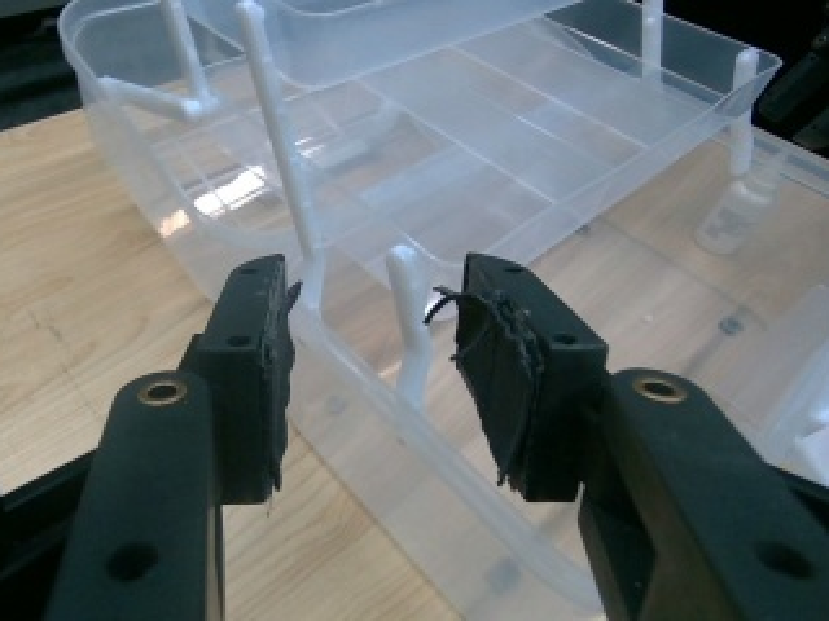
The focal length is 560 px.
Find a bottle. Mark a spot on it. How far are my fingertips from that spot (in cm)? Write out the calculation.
Where the fingertips would meet: pixel (384, 320), depth ≈ 11.2 cm
Bottle: pixel (747, 200), depth ≈ 37.2 cm
Ahead = object depth − fingertip depth = 37.2 − 11.2 = 26.0 cm
Right of the fingertips ≈ 26.6 cm
Down from the fingertips ≈ -7.6 cm
Total distance = √(ahead² + right² + down²) = √(26.0² + 26.6² + (-7.6)²) = 38.0 cm
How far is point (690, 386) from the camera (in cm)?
7.5
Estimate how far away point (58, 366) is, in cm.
31.5
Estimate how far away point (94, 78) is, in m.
0.284
